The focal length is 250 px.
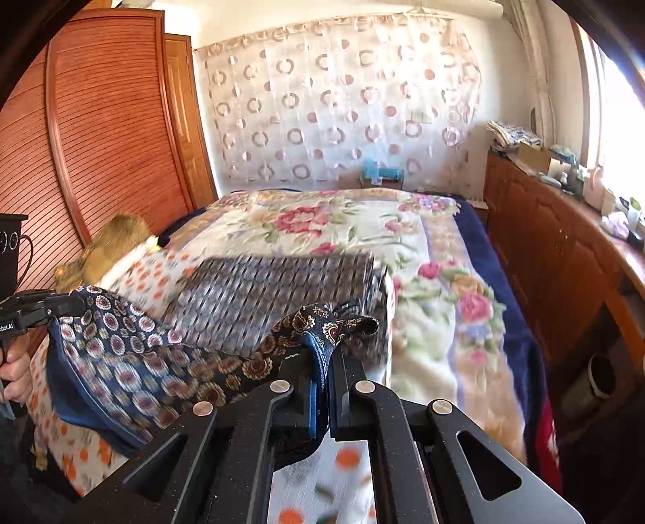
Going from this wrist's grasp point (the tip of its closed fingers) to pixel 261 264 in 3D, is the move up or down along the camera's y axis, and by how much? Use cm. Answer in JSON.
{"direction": "up", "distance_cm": 4.9}

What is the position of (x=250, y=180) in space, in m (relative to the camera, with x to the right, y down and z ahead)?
(-0.623, -0.834, 2.050)

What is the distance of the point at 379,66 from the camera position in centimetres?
127.9

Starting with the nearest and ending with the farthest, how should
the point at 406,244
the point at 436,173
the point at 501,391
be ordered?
the point at 501,391 → the point at 406,244 → the point at 436,173

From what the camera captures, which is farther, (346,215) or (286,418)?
(346,215)

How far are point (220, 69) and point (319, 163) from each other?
4.065ft

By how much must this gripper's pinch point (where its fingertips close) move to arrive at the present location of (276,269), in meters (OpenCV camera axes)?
(-0.057, -0.043, 0.185)

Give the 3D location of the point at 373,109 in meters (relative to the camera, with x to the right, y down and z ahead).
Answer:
(0.382, -1.200, 1.512)

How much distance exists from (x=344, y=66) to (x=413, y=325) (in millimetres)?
1798

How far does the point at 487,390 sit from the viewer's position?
1.235ft

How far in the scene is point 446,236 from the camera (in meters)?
0.88

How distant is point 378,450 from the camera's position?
5.2cm

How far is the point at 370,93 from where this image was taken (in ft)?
4.70

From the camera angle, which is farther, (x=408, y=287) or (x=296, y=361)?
(x=408, y=287)

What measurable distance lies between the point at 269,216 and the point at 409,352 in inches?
35.02

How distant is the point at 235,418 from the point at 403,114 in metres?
1.95

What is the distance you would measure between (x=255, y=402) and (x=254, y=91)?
85.06 inches

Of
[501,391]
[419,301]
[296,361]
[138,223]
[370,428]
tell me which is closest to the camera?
[370,428]

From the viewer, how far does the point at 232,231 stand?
1031 mm

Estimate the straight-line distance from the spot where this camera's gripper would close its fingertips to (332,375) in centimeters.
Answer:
4.2

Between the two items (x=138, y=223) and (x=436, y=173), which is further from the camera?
(x=436, y=173)

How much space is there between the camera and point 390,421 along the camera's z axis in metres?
0.06

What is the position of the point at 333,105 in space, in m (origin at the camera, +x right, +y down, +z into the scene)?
(0.095, -1.253, 1.544)

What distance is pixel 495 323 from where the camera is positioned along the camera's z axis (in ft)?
1.67

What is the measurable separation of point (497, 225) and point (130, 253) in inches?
75.38

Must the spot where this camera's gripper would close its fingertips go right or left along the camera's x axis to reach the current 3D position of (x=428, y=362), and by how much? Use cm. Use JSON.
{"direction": "right", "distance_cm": 21.7}

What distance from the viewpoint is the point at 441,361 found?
45.3 centimetres
